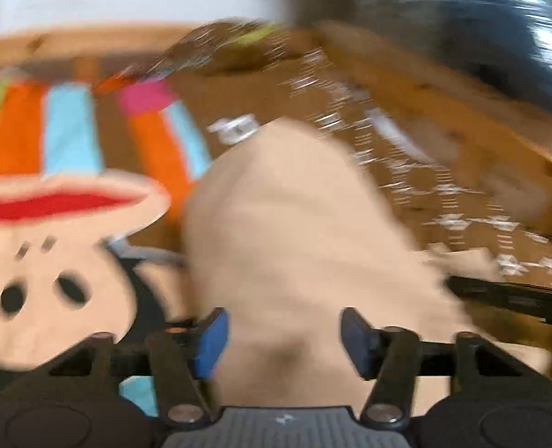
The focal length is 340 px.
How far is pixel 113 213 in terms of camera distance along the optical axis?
0.373 meters

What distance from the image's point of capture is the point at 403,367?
0.243 ft

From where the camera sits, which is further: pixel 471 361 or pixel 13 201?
pixel 13 201

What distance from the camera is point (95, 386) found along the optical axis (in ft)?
0.206

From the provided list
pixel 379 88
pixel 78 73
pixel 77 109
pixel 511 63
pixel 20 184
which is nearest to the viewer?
pixel 20 184

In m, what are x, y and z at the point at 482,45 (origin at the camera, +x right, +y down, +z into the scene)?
(0.335, -0.297, 0.423)

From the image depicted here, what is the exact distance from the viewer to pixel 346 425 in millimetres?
54

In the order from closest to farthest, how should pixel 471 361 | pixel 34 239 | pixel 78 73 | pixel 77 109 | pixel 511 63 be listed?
pixel 471 361, pixel 34 239, pixel 511 63, pixel 77 109, pixel 78 73

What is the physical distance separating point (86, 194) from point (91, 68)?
0.334m

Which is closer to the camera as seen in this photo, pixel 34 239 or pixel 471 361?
pixel 471 361

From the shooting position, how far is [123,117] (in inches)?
19.73

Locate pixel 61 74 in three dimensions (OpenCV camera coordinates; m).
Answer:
(-0.414, -0.289, 0.507)

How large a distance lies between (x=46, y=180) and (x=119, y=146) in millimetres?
123

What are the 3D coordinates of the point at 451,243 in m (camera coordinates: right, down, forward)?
(0.226, 0.024, 0.394)

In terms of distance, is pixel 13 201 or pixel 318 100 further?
pixel 318 100

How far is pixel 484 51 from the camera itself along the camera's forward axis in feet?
1.401

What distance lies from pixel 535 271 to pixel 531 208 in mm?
201

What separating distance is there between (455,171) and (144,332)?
0.573 meters

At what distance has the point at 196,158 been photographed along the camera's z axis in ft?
1.591

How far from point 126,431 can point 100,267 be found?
303 mm

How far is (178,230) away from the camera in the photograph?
0.389 metres

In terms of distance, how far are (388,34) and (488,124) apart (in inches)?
11.16

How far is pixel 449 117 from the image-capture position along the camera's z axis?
547 millimetres
